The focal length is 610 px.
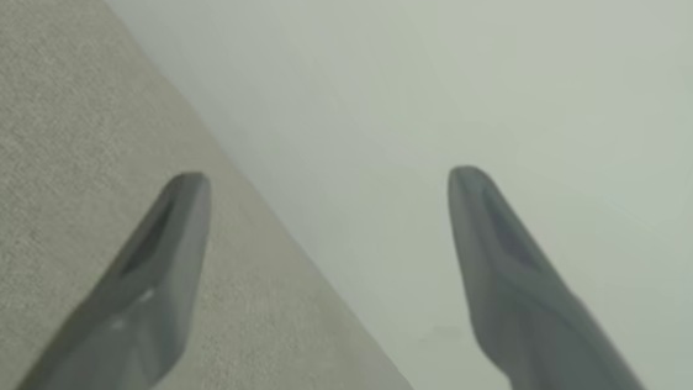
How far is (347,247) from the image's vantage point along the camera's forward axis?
0.845 meters

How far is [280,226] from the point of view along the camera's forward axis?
515mm

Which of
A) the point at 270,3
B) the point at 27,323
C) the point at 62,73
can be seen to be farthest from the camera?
the point at 270,3

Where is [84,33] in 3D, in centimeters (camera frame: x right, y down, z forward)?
(-15.5, -9.5, 35.2)

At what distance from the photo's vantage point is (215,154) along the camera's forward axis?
455 mm

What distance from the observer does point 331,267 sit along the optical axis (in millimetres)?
867

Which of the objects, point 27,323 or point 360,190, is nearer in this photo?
point 27,323

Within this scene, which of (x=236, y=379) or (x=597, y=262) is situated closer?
(x=236, y=379)

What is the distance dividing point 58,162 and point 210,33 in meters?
0.382

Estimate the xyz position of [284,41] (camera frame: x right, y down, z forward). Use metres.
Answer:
(-0.067, -0.166, 0.642)

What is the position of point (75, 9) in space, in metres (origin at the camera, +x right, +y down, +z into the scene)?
(-0.162, -0.111, 0.355)

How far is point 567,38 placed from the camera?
67.0 cm

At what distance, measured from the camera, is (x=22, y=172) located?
257mm

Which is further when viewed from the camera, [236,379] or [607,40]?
[607,40]

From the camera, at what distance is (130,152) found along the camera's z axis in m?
0.342

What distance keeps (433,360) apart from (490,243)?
986 millimetres

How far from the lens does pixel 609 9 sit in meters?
0.653

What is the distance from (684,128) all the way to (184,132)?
0.650 meters

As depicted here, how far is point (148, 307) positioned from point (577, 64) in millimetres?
699

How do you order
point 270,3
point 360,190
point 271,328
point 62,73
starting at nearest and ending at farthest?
point 62,73, point 271,328, point 270,3, point 360,190

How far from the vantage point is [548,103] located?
72.3cm

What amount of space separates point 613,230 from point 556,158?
17.7 centimetres

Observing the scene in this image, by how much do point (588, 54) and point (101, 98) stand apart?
1.817ft
